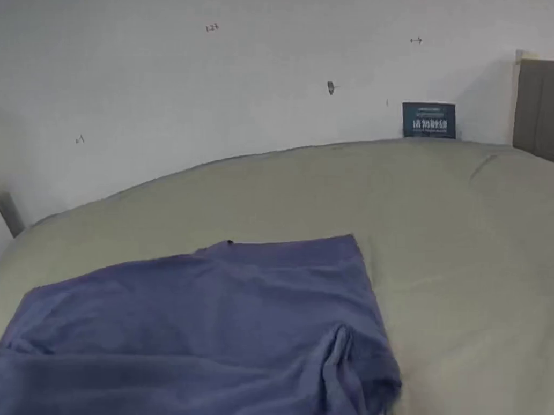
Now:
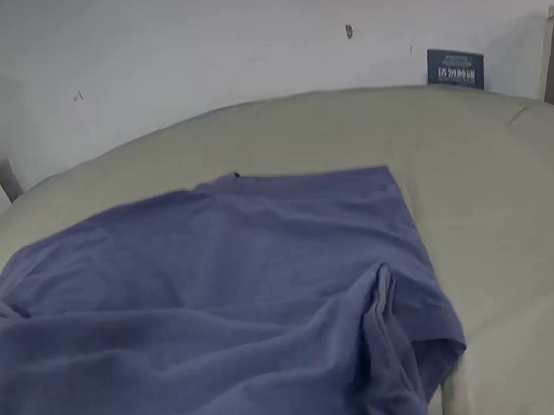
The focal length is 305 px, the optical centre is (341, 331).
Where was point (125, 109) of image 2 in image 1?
[125, 155]
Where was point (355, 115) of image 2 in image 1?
[333, 179]
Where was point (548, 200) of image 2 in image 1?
[492, 254]
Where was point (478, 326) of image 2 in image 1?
[417, 364]
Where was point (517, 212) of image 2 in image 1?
[462, 268]
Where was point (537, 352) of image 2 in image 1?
[465, 383]
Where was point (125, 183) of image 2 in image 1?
[132, 238]
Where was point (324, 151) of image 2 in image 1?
[305, 218]
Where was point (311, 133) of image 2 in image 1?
[294, 199]
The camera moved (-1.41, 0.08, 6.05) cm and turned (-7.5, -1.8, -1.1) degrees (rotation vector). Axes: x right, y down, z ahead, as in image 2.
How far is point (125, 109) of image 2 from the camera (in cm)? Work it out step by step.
Match in image 1: (125, 155)
Lens distortion: too large to triangulate
Depth ≈ 67.2 cm
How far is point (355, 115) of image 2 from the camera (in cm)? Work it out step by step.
Match in image 1: (333, 179)
Lens distortion: too large to triangulate
Depth ≈ 37.5 cm
